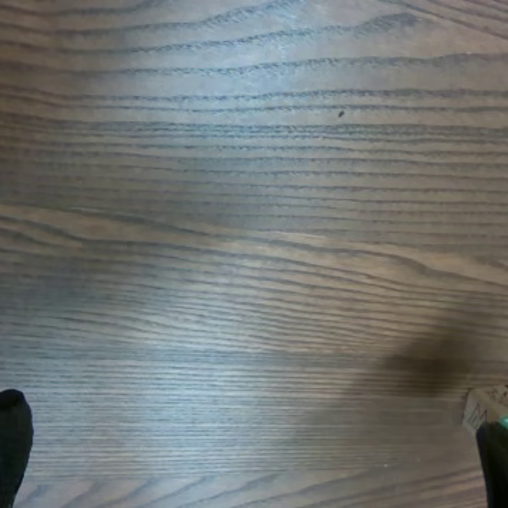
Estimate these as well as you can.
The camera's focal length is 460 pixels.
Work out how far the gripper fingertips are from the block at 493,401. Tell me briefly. I estimate 279 millimeters.
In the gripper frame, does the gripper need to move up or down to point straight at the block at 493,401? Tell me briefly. Shift down.
